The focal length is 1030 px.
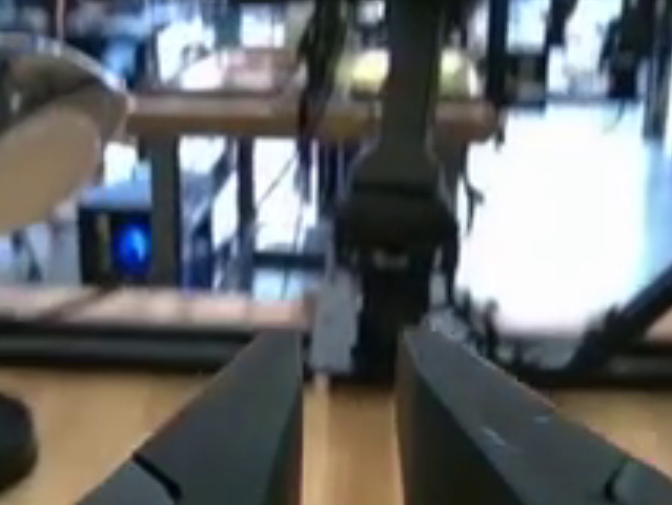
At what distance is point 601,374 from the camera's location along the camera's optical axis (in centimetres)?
79.5

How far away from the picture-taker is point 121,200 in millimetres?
2743

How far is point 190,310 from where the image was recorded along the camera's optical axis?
904mm

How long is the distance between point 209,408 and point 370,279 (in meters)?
0.70

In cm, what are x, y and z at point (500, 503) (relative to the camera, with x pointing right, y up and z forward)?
(1.1, -1.8, 7.5)

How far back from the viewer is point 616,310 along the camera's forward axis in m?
0.80

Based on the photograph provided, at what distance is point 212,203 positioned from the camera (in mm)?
2899

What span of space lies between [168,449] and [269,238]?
10.617 ft

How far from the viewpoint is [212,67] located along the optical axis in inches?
100.54

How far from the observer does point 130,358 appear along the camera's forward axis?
802 mm

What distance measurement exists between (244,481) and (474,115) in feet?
6.72

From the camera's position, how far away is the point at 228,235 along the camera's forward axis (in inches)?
124.90

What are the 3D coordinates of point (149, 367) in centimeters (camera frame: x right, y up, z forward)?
(-14.8, -9.0, 80.4)

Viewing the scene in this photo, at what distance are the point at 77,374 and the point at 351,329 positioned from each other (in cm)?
21.9

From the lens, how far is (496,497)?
0.07 metres

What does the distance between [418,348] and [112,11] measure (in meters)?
4.54

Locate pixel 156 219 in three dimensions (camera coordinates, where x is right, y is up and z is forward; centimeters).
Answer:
(-42.3, 7.9, 236.2)
